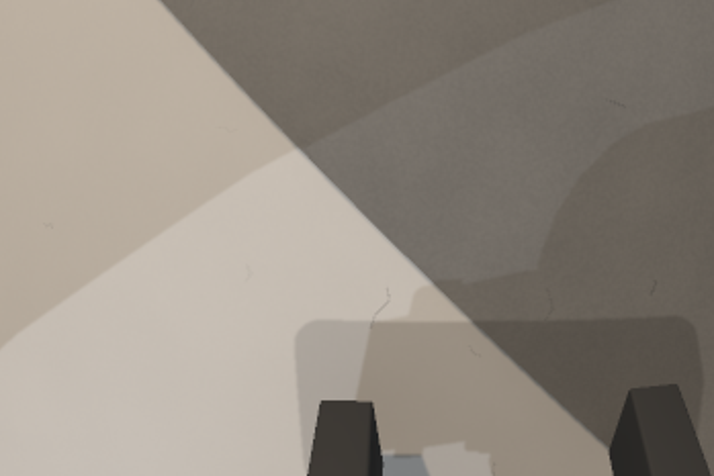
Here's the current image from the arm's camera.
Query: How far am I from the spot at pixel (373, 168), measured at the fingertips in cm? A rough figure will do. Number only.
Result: 5
